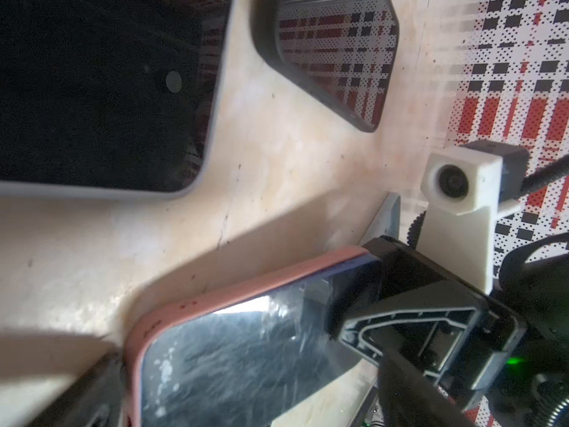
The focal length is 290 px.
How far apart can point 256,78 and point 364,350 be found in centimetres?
14.6

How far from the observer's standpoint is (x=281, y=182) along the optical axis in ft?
0.49

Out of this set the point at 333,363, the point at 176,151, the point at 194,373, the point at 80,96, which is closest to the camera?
the point at 80,96

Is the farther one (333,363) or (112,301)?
(333,363)

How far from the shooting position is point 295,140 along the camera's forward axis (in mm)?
150

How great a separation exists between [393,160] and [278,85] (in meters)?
0.23

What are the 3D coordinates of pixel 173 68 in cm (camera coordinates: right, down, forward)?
(-3.0, -3.6, 7.3)

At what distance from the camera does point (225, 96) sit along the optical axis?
10.3 cm

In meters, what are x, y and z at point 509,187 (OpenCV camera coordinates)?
(0.124, -0.014, 0.179)

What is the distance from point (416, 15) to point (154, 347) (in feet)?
1.04

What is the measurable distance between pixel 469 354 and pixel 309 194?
0.13 m

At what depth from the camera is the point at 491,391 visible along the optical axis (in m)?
0.25

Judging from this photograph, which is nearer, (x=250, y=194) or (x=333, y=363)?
(x=250, y=194)

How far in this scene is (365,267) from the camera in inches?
7.08

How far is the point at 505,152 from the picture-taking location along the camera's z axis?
0.562 feet

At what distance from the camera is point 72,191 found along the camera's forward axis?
0.196ft

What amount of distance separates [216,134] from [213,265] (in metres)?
0.05

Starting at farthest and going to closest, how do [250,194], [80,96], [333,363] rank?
[333,363]
[250,194]
[80,96]

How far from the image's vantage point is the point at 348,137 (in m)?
0.21

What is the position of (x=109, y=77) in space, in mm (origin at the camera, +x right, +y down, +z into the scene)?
(-40, -29, 60)

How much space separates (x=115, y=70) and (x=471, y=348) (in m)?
0.22

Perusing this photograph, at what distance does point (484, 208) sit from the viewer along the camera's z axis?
180mm

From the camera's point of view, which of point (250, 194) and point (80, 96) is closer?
point (80, 96)
